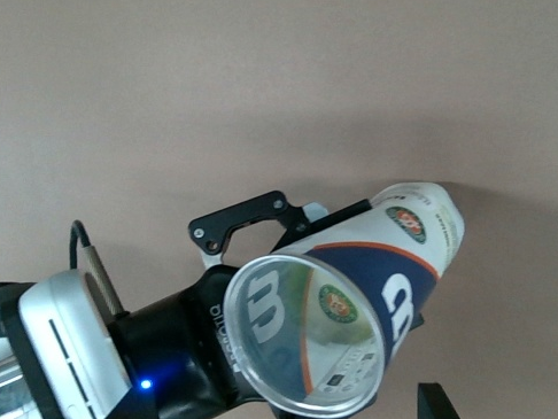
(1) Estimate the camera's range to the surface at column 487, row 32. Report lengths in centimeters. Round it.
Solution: It's about 30 cm away.
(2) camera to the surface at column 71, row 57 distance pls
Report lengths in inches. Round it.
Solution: Somewhere near 21 in.
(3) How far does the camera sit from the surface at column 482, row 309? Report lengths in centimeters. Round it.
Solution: Depth: 35 cm.
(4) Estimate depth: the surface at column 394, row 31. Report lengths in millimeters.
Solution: Depth: 336 mm.
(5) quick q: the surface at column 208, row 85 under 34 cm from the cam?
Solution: No
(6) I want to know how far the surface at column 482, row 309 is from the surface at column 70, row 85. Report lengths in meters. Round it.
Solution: My estimate is 0.51 m.
